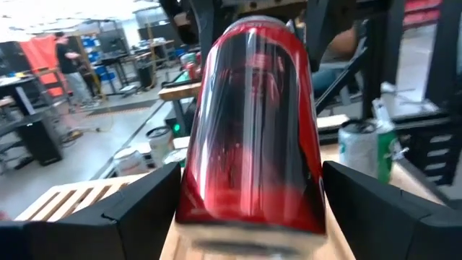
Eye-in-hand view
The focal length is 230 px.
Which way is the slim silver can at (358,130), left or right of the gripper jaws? Right
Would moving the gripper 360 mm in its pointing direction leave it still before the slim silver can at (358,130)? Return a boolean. False
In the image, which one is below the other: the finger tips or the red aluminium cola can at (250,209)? The red aluminium cola can at (250,209)
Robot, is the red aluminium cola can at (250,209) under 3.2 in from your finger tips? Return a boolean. True
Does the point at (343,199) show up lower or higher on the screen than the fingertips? Lower
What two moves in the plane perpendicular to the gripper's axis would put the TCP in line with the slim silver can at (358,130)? Right: 202 mm, then down: 77 mm
